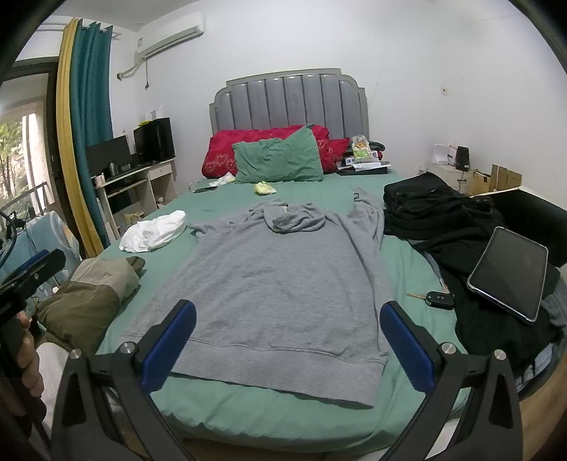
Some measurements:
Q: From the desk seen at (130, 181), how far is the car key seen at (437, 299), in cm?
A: Around 235.2 centimeters
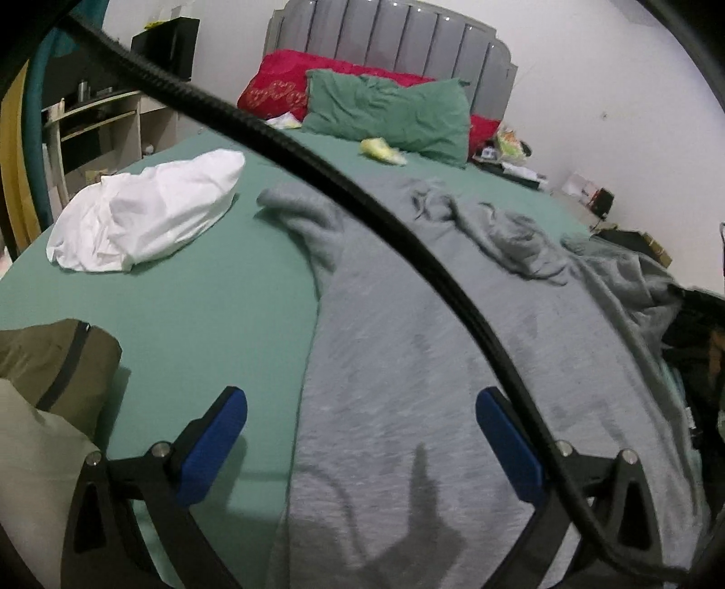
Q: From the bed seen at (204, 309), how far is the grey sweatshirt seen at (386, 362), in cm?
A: Around 15.9 centimeters
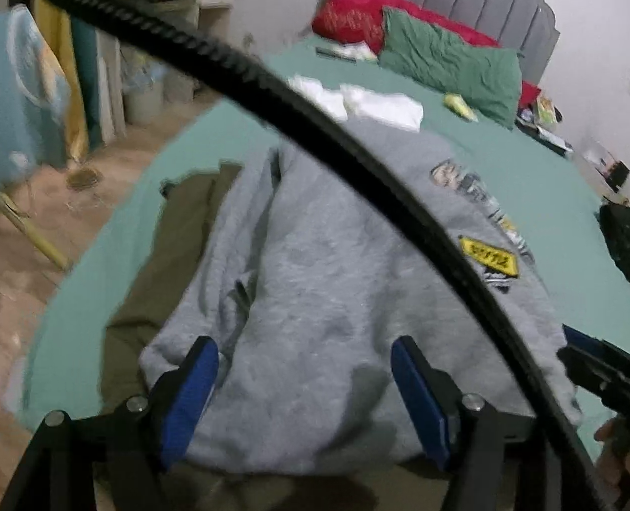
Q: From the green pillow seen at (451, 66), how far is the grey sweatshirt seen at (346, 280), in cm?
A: Around 134.7 centimeters
